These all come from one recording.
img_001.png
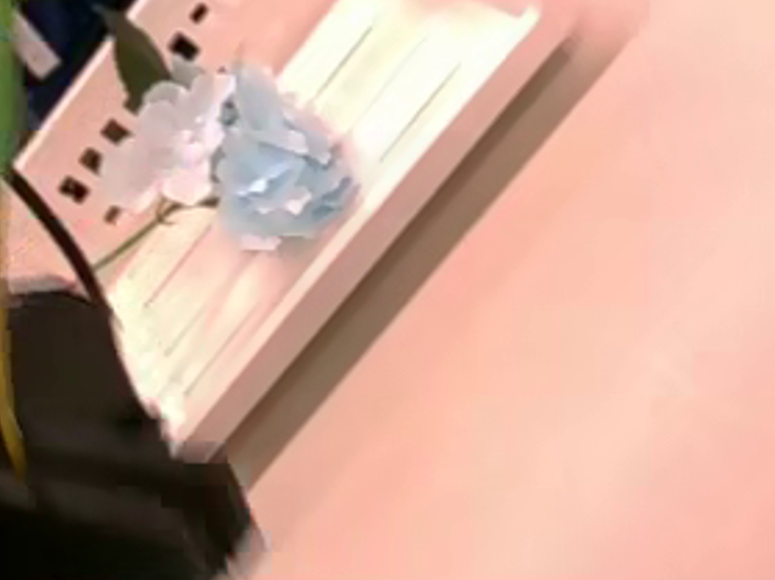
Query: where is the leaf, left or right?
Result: Left.
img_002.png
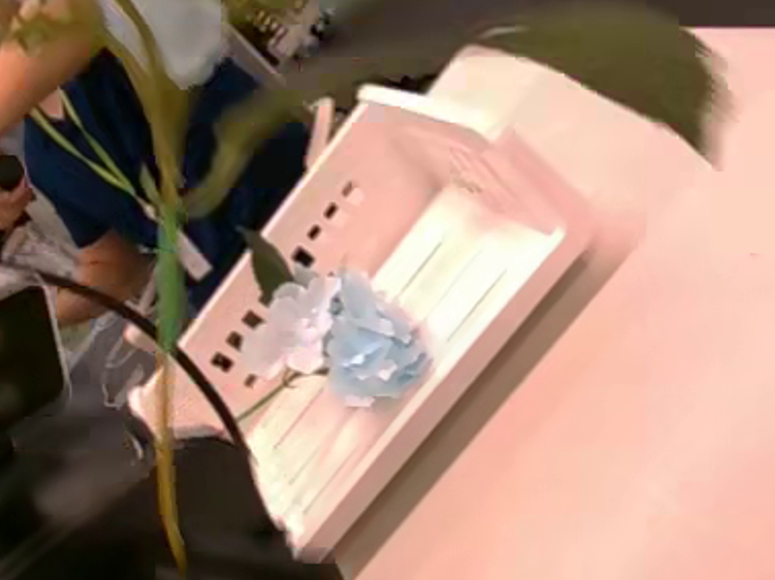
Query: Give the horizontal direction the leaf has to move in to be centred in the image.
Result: Right.
